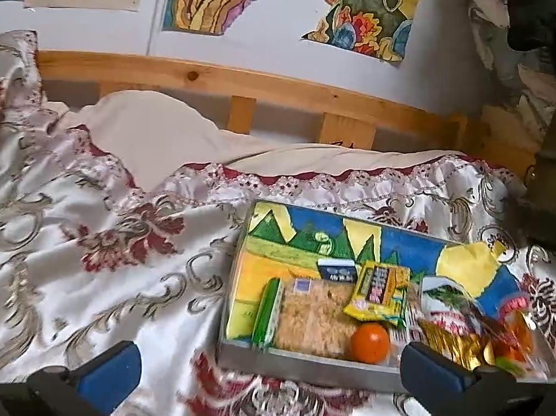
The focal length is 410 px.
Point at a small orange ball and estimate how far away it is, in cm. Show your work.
Position in the image: (370, 342)
Edges: (368, 363), (373, 322)
Size in the image = √((373 − 368)² + (363 − 322)²) = 41 px
Physical size ≈ 3.3 cm
Depth = focal length × physical size / size in the image = 410 × 3.3 / 41 = 33.0 cm
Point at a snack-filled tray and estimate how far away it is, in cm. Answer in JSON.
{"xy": [327, 298], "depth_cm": 38.8}
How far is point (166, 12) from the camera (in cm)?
70.1
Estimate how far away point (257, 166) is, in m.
0.691
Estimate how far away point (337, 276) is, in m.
0.453
